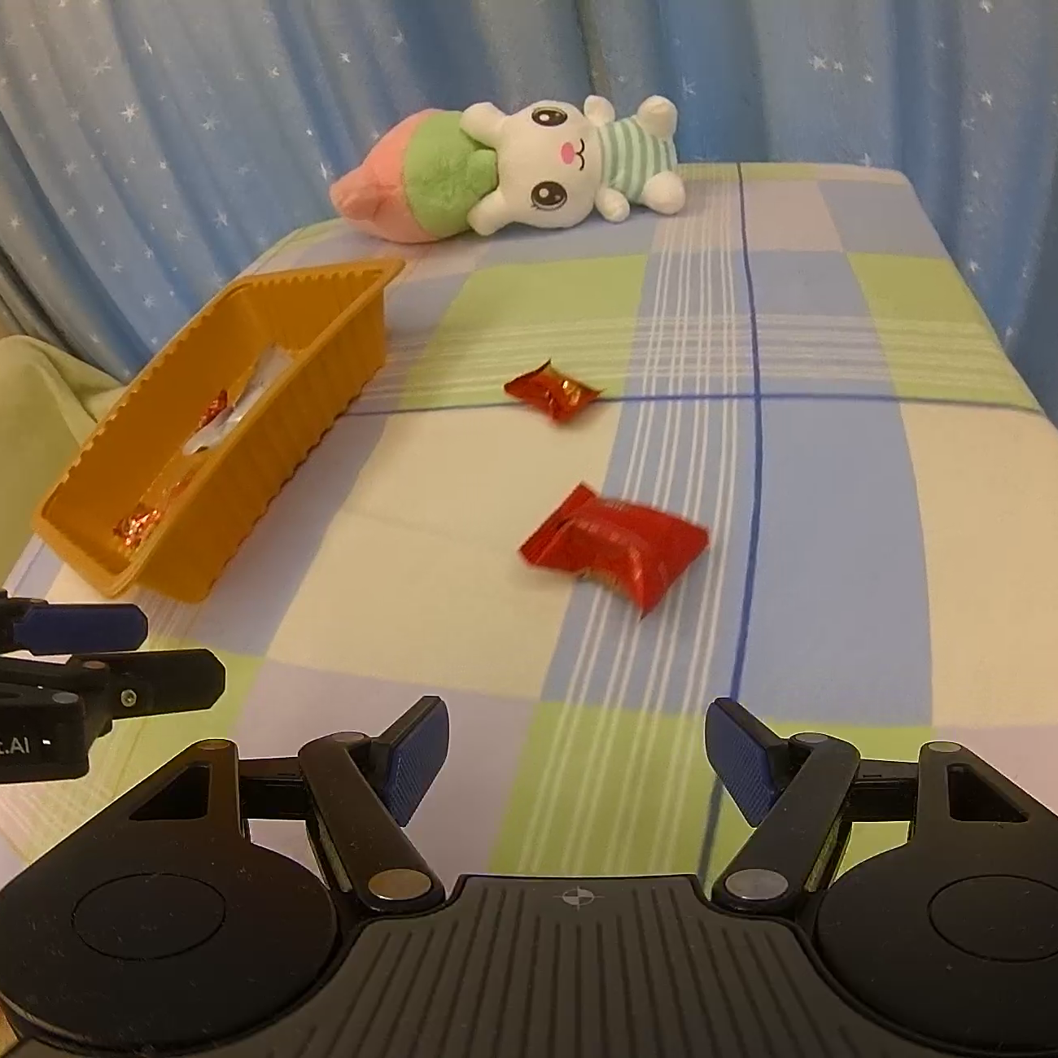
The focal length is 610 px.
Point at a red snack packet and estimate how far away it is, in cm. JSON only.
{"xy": [640, 548], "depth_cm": 22.2}
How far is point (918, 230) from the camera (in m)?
0.38
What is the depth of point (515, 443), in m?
0.32
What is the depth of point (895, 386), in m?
0.28
